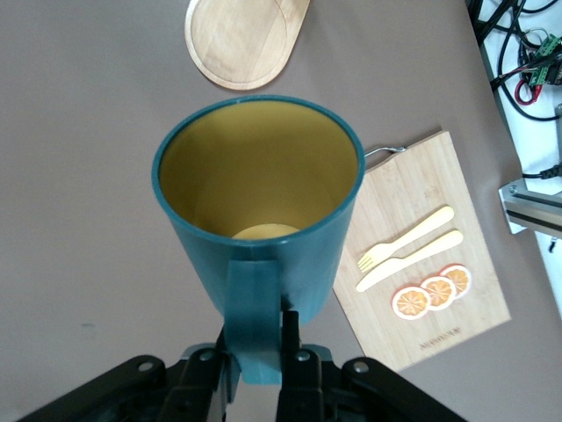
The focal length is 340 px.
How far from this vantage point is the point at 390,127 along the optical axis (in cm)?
48.1

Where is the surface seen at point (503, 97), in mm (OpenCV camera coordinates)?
(319, -171, 490)

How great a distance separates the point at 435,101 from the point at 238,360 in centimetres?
47.5

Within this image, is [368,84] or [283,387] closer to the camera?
[283,387]

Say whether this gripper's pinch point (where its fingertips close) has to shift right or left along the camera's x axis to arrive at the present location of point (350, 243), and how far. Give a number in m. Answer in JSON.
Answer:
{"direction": "right", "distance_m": 0.108}

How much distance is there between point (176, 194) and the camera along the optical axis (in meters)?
0.143

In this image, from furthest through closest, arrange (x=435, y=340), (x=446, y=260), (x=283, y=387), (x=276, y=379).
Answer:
(x=435, y=340) → (x=446, y=260) → (x=276, y=379) → (x=283, y=387)

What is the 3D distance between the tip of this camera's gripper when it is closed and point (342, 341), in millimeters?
428

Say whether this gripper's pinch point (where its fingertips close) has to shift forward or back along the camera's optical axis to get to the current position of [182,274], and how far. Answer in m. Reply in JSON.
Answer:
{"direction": "forward", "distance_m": 0.341}

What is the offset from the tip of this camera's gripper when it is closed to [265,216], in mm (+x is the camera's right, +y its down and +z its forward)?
(-1, -61, 44)

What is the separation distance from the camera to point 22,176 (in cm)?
45.5

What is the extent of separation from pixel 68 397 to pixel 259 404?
1.787 feet

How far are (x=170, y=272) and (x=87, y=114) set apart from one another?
24.2 cm

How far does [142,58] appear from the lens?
434 millimetres

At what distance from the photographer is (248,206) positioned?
0.196m

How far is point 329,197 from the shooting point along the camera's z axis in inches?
6.63

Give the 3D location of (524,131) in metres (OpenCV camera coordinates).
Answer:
(0.361, -0.125, 0.505)

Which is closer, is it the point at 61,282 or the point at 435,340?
the point at 61,282

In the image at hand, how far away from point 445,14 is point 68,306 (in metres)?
0.675

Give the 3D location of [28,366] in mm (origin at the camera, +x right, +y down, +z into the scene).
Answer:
(-391, 232, 518)

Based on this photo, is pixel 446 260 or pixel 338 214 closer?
pixel 338 214

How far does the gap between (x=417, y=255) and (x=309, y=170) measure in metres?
0.397

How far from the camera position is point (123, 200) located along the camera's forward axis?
1.553 ft

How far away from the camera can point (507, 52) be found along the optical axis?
18.74 inches

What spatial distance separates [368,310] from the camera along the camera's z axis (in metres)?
0.527

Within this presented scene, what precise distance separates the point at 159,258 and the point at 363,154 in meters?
0.433

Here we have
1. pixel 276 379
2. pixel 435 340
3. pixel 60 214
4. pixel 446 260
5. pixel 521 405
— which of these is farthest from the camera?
pixel 521 405
